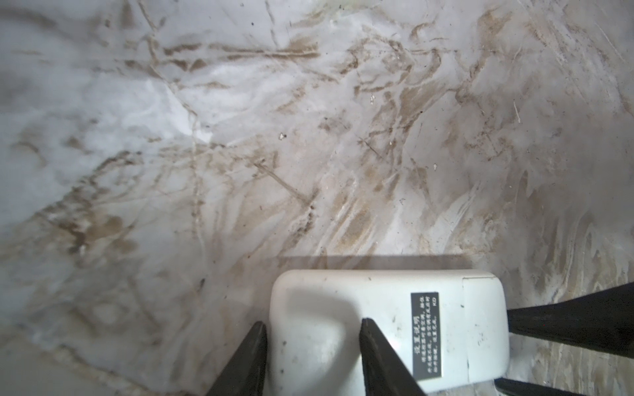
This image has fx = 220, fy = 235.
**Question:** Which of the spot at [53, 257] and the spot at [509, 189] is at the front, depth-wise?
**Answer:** The spot at [53, 257]

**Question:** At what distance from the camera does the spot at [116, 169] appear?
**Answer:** 0.091 metres

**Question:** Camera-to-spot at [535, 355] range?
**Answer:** 0.158 metres

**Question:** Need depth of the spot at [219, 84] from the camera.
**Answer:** 0.109 metres

